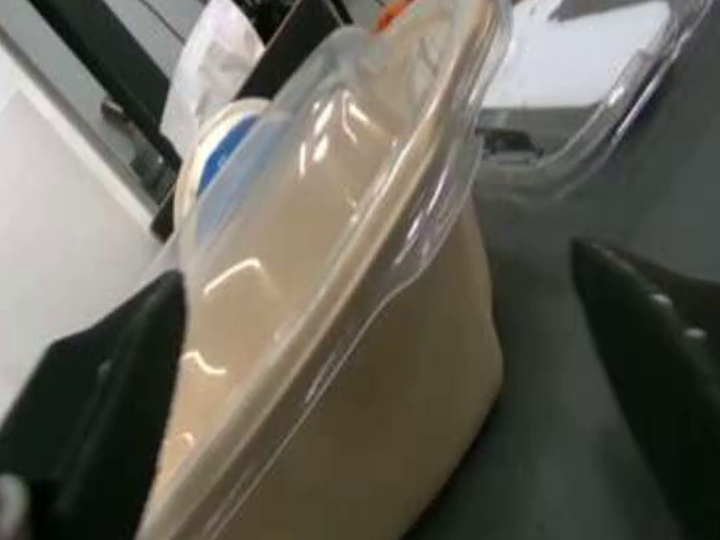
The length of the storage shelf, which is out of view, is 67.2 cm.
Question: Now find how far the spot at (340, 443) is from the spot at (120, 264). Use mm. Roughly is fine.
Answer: Approximately 528 mm.

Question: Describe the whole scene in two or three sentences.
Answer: A tan container with a clear plastic lid sits on a dark grey surface between two black gripper fingers. Behind it are a round item with a blue center, some crumpled white material and another clear plastic piece. The view is tilted and slightly blurry.

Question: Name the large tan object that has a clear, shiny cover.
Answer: It is a tan food container or bowl with a clear plastic lid.

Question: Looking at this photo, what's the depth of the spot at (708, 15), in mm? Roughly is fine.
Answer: The depth is 189 mm.

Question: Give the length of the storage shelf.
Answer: The storage shelf is 67.2 cm long.

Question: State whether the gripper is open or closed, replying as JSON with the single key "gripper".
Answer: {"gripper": "open"}

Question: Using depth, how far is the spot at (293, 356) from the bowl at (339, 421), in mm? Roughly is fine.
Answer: ~24 mm

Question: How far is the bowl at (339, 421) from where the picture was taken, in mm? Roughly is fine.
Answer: I'd estimate 136 mm.

